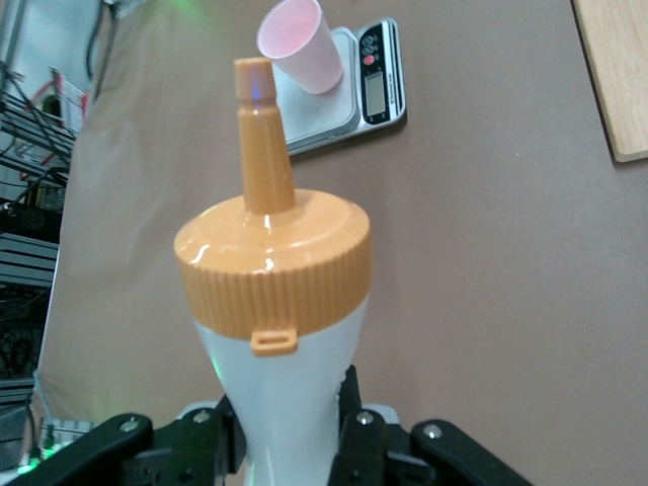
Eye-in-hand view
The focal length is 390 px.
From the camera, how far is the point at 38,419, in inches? About 26in.
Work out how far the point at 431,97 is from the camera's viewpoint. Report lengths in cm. The camera is 45cm from the point at 431,97.
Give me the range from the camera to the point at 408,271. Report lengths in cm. It's about 41cm away.
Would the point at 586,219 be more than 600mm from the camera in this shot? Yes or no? no
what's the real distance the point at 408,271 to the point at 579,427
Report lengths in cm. About 19cm, straight-line.
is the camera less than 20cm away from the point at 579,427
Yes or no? no
